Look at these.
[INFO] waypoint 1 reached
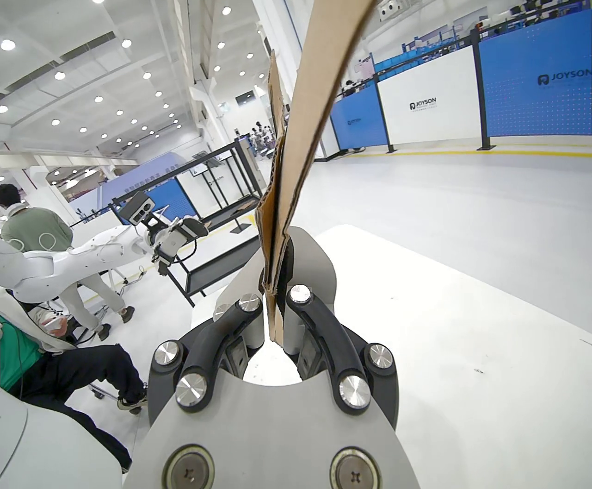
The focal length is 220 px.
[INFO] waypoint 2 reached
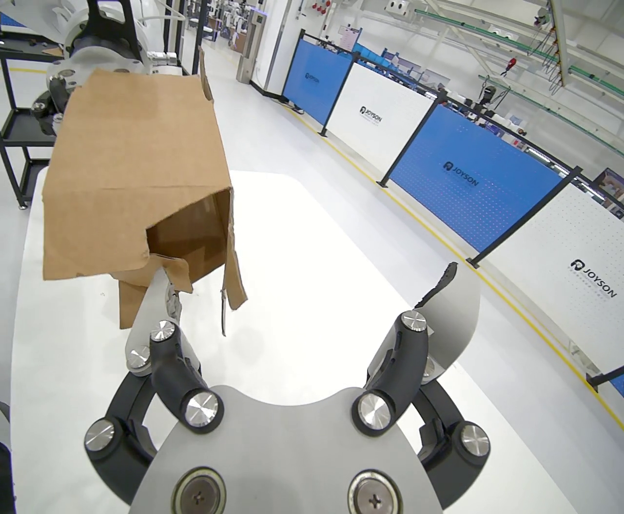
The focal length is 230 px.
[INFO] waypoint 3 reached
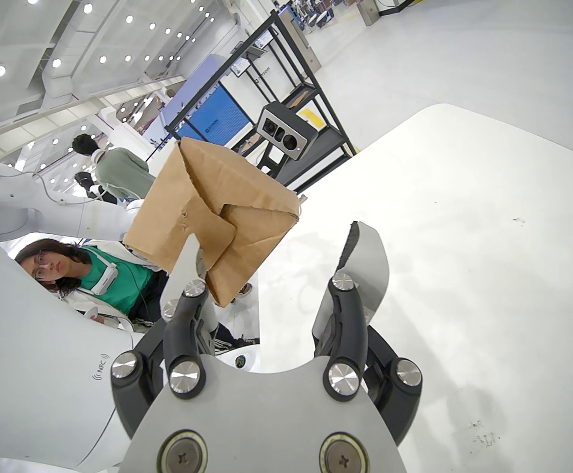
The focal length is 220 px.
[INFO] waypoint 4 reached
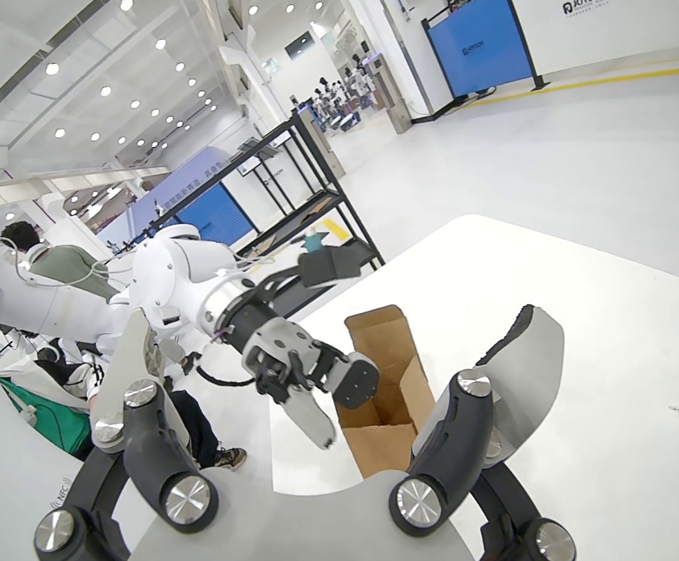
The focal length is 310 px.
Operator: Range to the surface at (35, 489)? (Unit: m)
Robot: 0.27 m
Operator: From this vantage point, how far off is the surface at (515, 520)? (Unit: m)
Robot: 0.07 m
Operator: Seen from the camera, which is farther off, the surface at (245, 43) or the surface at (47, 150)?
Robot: the surface at (245, 43)
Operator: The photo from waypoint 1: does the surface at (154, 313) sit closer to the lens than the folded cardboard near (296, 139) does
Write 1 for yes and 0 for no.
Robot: 0
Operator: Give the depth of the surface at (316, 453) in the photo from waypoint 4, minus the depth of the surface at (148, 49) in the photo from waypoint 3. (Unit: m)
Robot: -4.11 m
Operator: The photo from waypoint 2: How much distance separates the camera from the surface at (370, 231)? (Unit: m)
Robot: 2.11 m
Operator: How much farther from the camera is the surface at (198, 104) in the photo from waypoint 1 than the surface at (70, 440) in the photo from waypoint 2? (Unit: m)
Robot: 5.22 m
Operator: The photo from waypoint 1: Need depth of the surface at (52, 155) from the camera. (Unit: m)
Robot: 4.62 m
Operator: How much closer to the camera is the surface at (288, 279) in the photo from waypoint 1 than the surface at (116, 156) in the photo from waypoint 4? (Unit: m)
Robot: 5.18 m
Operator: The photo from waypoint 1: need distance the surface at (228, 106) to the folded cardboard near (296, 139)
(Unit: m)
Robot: 6.61 m
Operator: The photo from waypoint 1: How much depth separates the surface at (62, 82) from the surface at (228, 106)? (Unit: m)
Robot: 1.91 m
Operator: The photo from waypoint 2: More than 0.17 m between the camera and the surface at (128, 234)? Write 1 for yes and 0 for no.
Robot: 0
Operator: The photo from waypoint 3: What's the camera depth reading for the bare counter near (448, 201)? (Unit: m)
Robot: 0.34 m
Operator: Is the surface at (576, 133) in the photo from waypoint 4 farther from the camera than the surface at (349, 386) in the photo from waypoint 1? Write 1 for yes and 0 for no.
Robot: 1
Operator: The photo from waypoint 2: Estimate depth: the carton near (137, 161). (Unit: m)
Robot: 0.11 m
